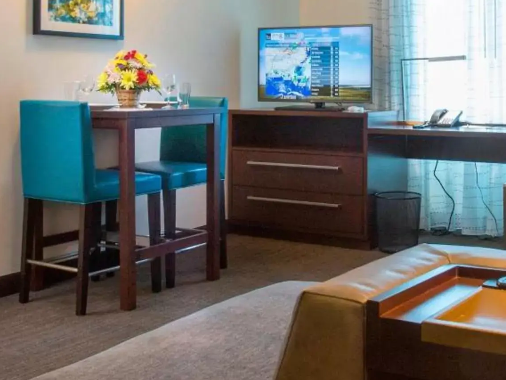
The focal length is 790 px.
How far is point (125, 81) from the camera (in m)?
3.754
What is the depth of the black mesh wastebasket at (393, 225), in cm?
491.0
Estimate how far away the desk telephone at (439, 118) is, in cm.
498.0
